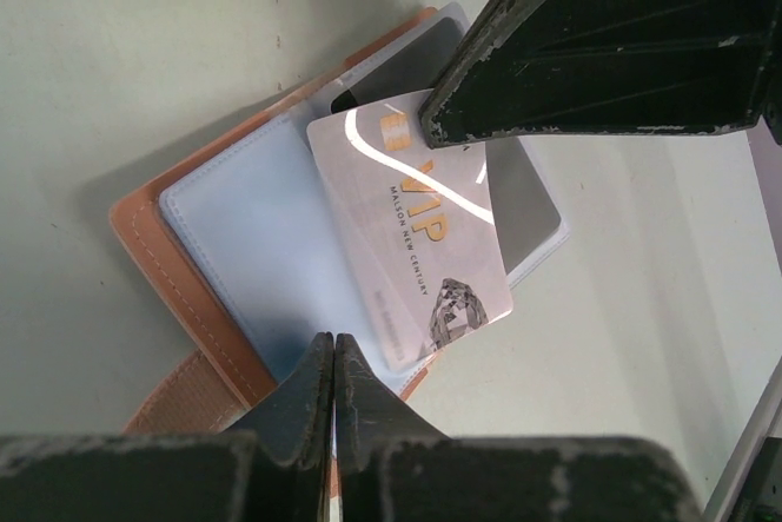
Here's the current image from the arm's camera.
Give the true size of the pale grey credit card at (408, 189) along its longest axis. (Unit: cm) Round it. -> It comes to about 8 centimeters.
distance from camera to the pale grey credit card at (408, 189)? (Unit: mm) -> Roughly 162 millimeters from the viewpoint.
